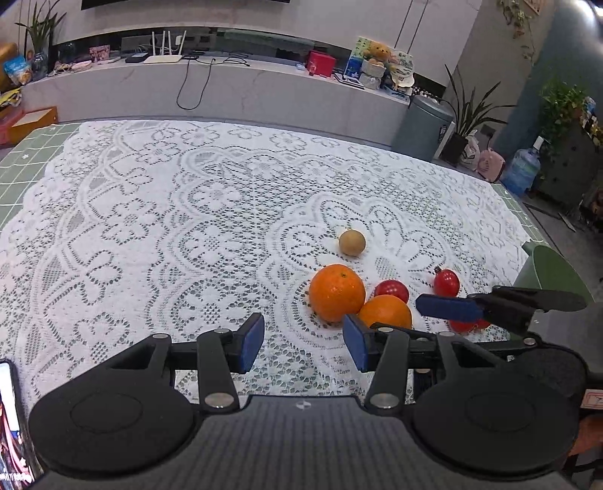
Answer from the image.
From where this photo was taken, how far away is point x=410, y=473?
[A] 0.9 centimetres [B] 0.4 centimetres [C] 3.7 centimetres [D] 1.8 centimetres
C
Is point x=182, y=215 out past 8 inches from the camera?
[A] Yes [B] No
A
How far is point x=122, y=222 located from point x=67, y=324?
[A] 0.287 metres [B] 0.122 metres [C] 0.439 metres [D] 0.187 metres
B
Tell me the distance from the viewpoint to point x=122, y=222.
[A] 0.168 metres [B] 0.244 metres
B
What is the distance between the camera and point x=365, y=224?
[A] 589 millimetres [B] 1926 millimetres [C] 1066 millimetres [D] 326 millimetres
D
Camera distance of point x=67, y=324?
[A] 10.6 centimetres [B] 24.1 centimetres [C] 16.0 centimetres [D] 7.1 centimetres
C
